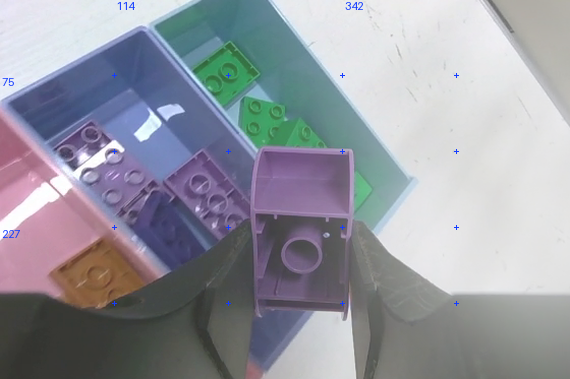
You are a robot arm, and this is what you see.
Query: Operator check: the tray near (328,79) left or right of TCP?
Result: right
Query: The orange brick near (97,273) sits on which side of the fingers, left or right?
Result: left
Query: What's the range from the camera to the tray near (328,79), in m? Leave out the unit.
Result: 0.249
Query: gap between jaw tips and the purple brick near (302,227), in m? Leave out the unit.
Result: 0.018
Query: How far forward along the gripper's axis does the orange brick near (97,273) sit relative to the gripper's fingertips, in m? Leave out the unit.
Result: 0.016
